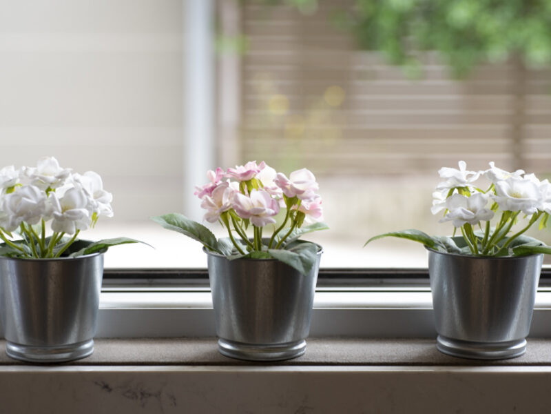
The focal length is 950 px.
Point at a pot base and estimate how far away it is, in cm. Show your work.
Position in the image: (49, 352)
Endpoints: (6, 352), (93, 351)
Size in the image = √((93 - 6)² + (352 - 351)²) = 87 px
Actual size ≈ 5.7 cm
Depth = focal length × actual size / size in the image = 950 × 5.7 / 87 = 62.2 cm
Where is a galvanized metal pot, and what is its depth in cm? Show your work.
Position in the image: (261, 308)
Endpoints: (207, 254), (305, 349)
Size in the image = √((305 - 207)² + (349 - 254)²) = 136 px
Actual size ≈ 8.9 cm
Depth = focal length × actual size / size in the image = 950 × 8.9 / 136 = 62.2 cm
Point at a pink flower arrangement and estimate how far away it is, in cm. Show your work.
Position in the image: (256, 213)
Endpoints: (153, 217), (322, 214)
Size in the image = √((322 - 153)² + (217 - 214)²) = 169 px
Actual size ≈ 11.3 cm
Depth = focal length × actual size / size in the image = 950 × 11.3 / 169 = 63.5 cm
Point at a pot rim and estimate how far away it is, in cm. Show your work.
Position in the image: (481, 257)
Endpoints: (429, 252), (542, 255)
Size in the image = √((542 - 429)² + (255 - 252)²) = 113 px
Actual size ≈ 7.3 cm
Depth = focal length × actual size / size in the image = 950 × 7.3 / 113 = 61.4 cm
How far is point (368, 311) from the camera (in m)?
0.695
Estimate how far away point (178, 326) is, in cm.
69.4
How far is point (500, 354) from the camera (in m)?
0.632
